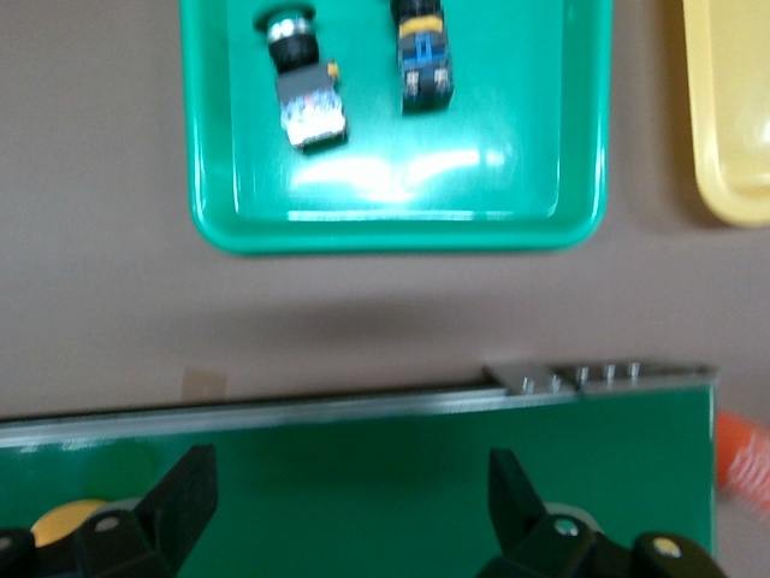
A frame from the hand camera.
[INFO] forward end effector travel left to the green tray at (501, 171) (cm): 15.3
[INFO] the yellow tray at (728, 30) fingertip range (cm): 34.4
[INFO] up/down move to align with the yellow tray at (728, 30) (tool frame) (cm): 20.8 up
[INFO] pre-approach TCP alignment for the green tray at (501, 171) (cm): 8.6 right, then 12.0 up
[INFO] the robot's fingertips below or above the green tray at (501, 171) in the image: below
